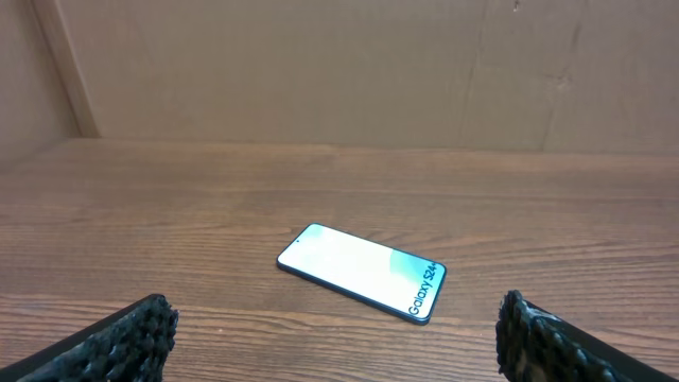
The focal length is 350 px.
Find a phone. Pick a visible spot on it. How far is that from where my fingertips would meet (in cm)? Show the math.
Where the fingertips would meet: at (337, 313), depth ≈ 9.5 cm
Phone: at (393, 279), depth ≈ 32.7 cm
Forward = object depth - fingertip depth = 32.7 - 9.5 = 23.2 cm
Right of the fingertips ≈ 5.1 cm
Down from the fingertips ≈ 5.0 cm
Total distance = sqrt(forward^2 + right^2 + down^2) = sqrt(23.2^2 + 5.1^2 + 5.0^2) = 24.3 cm
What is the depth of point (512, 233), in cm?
40.1
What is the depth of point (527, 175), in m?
0.52
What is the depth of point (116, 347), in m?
0.07
